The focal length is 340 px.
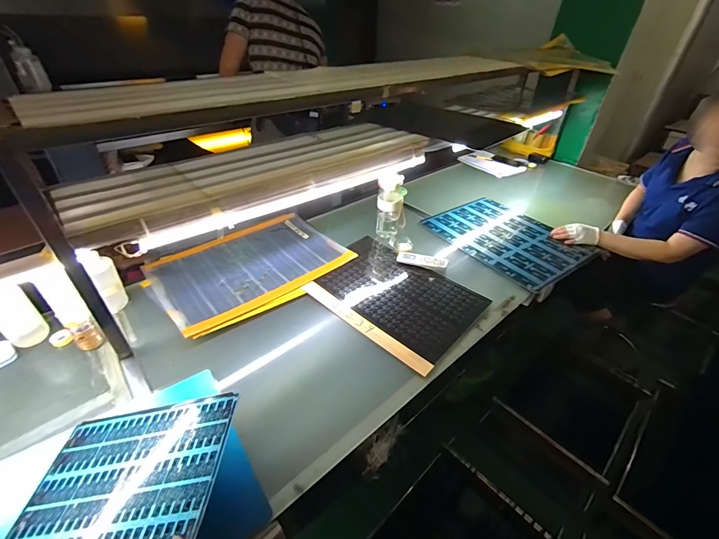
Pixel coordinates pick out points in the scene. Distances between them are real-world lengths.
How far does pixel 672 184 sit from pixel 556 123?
936 millimetres

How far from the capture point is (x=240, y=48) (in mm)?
1565

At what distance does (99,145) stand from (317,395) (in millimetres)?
1738

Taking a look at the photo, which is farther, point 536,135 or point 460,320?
point 536,135

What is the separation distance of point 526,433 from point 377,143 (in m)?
1.207

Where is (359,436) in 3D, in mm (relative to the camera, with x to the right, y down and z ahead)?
(1, 333, 685)

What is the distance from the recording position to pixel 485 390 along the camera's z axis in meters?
1.413

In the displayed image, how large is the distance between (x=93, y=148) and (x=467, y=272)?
1766mm

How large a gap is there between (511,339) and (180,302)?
124.1 centimetres

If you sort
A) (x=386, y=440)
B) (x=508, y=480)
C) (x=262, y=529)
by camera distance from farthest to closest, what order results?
1. (x=508, y=480)
2. (x=386, y=440)
3. (x=262, y=529)

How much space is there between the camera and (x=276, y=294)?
1.004 meters

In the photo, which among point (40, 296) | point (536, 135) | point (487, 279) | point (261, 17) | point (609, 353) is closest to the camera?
point (40, 296)

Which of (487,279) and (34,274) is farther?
(487,279)

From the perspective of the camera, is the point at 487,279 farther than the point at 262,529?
Yes

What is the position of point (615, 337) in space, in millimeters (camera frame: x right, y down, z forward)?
(1408, 373, 1884)

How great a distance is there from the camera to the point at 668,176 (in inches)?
51.65

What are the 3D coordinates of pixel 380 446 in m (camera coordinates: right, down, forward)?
(0.044, 0.373, 0.723)

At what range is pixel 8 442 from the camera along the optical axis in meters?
0.687

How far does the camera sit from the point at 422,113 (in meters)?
2.313

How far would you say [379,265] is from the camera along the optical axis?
3.775 ft

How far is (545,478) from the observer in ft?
3.959

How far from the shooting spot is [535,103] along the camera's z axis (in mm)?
2089

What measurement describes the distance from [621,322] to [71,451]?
215.4 cm
